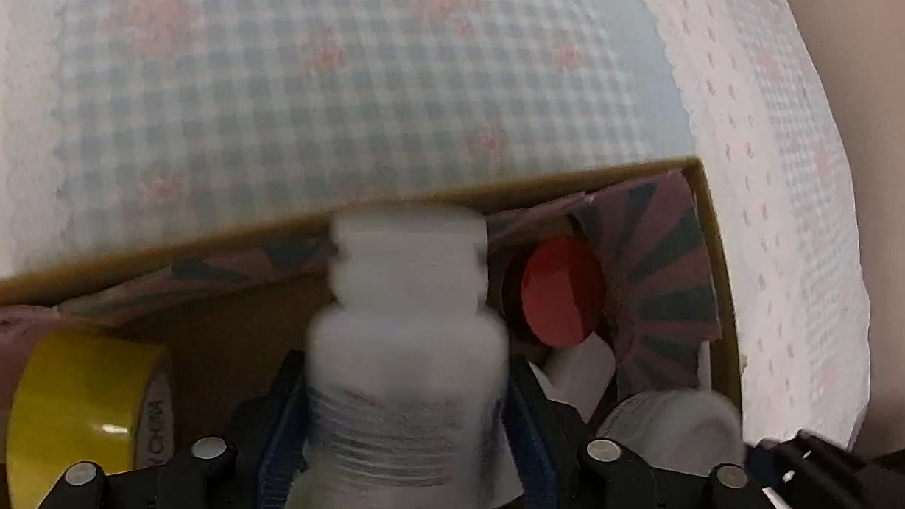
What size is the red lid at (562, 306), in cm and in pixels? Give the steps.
True size ≈ 5.0 cm
Opposite edges: (562, 234), (562, 348)
Apparent size = 348 - 234 = 114 px
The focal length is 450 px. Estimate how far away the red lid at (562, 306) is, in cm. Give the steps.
Depth = focal length × true size / apparent size = 450 × 5.0 / 114 = 19.7 cm
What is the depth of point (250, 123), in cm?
18.8
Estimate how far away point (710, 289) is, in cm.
16.1
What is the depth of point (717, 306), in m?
0.159
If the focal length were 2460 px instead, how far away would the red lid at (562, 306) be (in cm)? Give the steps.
Depth = focal length × true size / apparent size = 2460 × 5.0 / 114 = 107.9 cm
